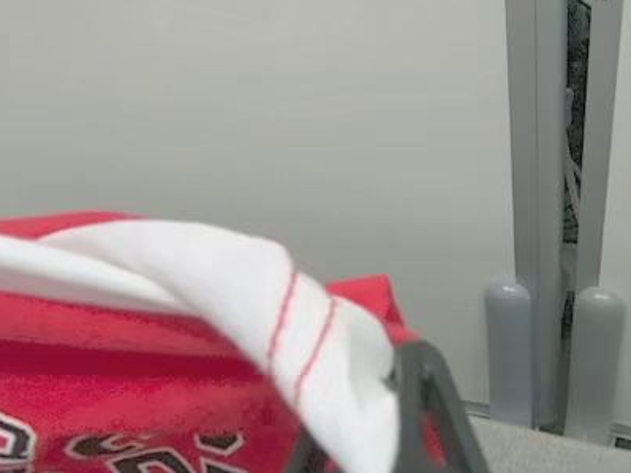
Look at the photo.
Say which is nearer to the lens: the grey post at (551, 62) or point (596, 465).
point (596, 465)
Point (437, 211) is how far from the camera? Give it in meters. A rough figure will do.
0.57 m
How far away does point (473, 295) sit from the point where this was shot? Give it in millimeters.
615 mm
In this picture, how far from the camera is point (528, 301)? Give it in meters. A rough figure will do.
0.60 m
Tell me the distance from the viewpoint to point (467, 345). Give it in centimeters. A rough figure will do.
66 cm
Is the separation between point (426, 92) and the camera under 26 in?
yes
